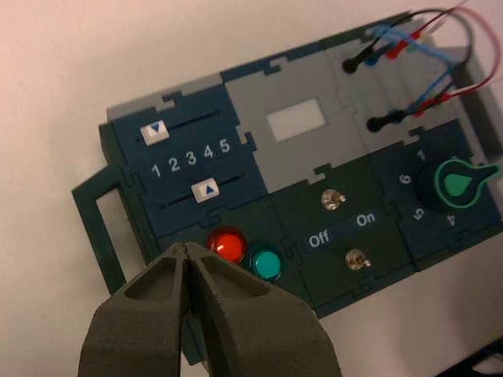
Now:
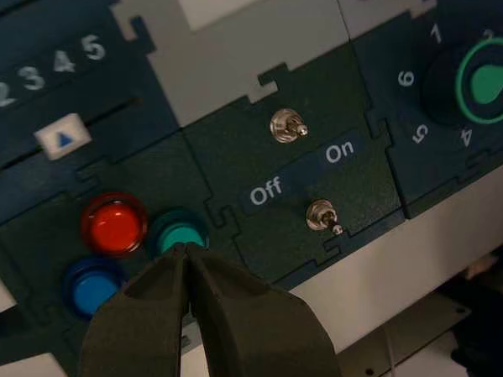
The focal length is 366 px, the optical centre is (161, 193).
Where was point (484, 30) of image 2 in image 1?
[452, 156]
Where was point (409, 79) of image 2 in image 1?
[407, 179]
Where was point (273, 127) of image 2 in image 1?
[323, 199]
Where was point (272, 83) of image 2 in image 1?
[322, 174]
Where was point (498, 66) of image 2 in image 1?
[460, 175]
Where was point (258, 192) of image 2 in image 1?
[314, 238]
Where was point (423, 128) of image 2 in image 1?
[420, 210]
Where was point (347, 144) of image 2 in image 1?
[370, 215]
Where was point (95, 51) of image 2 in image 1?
[225, 147]
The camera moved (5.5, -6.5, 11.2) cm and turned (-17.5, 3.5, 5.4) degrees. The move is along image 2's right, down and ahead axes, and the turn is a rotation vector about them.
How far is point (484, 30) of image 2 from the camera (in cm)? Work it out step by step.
Match in image 1: (452, 156)
Lens distortion: small
With the camera's turn undone = (452, 156) rotated by (17.5, -3.5, -5.4) degrees = (431, 12)
Parallax in x = 431 − 484 = -53 px
Pixels from centre = 431 − 161 = 270 px
Depth = (focal length × move right − pixels from centre × move ahead) / parallax = (366 × 5.5 − 270 × 11.2) / (-53) = (2013 − 3024) / (-53) = -1011 / (-53) = 19.1 cm
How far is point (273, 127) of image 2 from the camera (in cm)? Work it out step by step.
Match in image 1: (323, 199)
Lens distortion: small
With the camera's turn undone = (323, 199) rotated by (17.5, -3.5, -5.4) degrees = (298, 71)
Parallax in y = 71 − 127 = -56 px
Pixels from centre = 71 − 193 = -122 px
Depth = (focal length × move down − pixels from centre × move ahead) / parallax = (366 × (-6.5) − (-122) × 11.2) / (-56) = (-2379 − (-1366.4)) / (-56) = -1012.6 / (-56) = 18.1 cm
